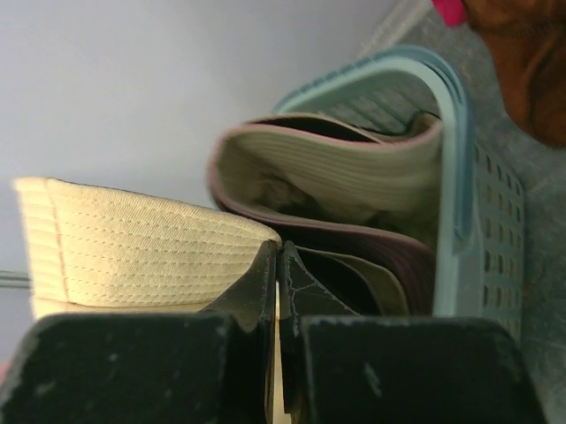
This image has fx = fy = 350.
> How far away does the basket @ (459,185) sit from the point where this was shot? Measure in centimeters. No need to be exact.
18
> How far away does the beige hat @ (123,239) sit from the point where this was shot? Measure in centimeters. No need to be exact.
15
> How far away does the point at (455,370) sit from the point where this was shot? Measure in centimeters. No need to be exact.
3
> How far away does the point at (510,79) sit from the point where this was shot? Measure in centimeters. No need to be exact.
31
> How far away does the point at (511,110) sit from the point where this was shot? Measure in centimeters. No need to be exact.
30
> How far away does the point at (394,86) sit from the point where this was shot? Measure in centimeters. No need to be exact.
23
